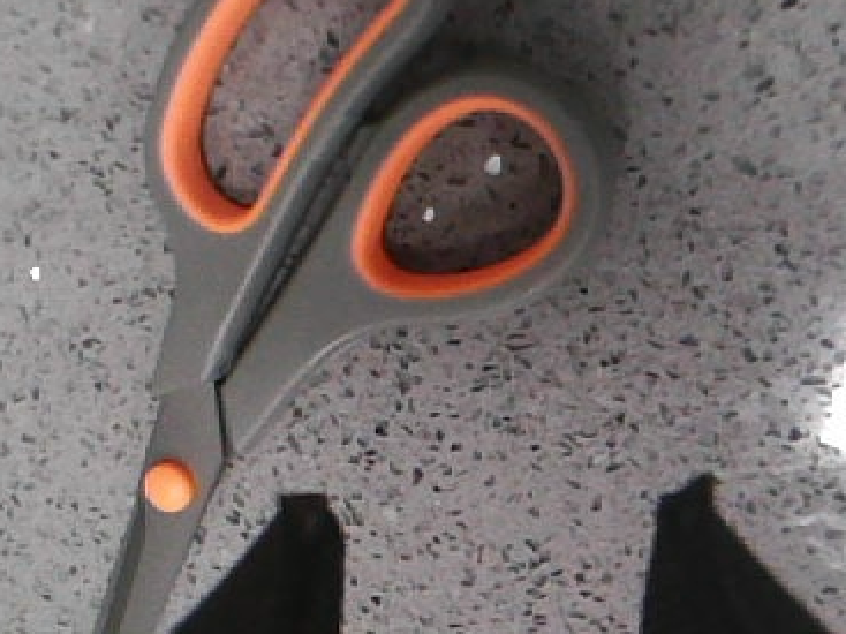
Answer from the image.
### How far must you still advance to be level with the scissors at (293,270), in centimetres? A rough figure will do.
9cm.

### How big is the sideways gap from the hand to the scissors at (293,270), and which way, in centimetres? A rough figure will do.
3cm left.

